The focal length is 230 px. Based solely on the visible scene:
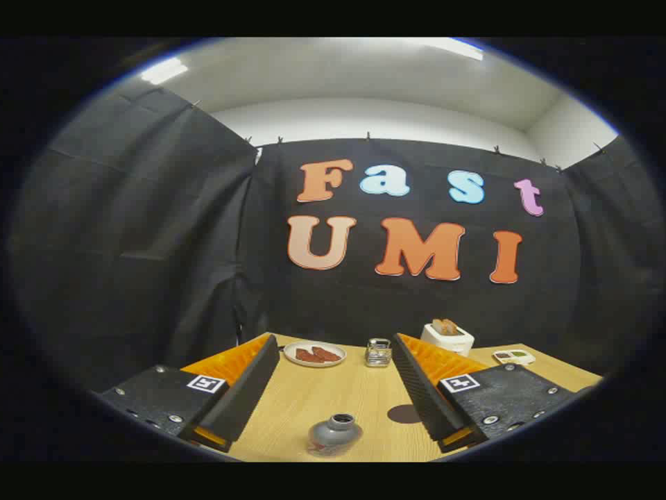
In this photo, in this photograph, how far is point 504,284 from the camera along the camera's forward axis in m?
0.802

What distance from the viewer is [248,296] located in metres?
1.069

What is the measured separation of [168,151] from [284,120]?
3.038 feet

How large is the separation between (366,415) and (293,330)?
0.690 m

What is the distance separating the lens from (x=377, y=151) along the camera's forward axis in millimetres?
1043

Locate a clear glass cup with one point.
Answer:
[377,352]

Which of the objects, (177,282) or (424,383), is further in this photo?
(177,282)

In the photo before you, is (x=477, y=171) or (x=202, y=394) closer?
(x=202, y=394)

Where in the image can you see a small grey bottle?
(334,435)

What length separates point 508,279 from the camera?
2.625 ft

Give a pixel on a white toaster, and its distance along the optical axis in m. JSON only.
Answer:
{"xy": [448, 342], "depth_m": 0.602}

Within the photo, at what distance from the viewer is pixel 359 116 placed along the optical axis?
1.227 m

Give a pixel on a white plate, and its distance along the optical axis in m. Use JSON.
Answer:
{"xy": [314, 354], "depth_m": 0.750}

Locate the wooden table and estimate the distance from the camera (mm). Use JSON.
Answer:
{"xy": [325, 396], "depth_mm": 472}

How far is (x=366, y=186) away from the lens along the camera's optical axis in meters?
1.024

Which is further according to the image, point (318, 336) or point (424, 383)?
point (318, 336)

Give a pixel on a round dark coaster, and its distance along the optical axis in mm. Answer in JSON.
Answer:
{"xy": [404, 414], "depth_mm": 369}

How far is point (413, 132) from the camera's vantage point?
114.1cm

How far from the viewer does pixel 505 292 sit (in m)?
0.793

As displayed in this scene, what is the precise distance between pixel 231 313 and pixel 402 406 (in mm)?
940

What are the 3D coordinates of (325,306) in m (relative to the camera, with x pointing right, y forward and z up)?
(-0.036, 0.991, -0.291)

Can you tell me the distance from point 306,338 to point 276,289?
1.020 feet

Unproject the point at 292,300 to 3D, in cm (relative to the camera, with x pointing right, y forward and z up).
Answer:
(-19.2, 103.8, -27.2)
